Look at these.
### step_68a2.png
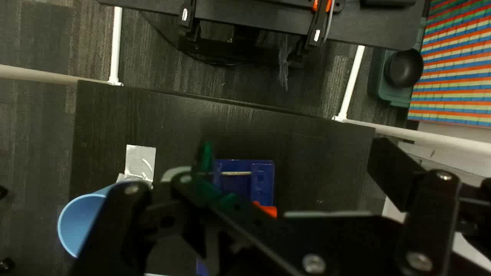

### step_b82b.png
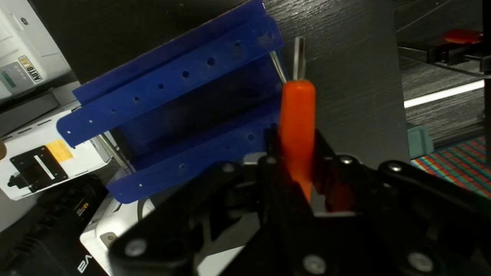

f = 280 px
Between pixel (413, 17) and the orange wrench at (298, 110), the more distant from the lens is pixel (413, 17).
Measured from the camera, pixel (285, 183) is 0.10 m away.
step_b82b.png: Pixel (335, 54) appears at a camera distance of 0.31 m.
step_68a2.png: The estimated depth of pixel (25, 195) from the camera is 1.32 m.
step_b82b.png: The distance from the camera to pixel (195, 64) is 0.23 m.
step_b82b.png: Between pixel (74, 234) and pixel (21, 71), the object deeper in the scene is pixel (74, 234).
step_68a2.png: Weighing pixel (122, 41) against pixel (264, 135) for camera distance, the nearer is pixel (264, 135).
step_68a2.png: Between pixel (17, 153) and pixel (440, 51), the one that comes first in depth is pixel (440, 51).
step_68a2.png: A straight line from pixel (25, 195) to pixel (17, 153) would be 0.20 m long.
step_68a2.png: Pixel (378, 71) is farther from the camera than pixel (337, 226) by 1.21 m.
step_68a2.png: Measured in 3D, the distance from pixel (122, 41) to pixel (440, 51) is 1.32 m.
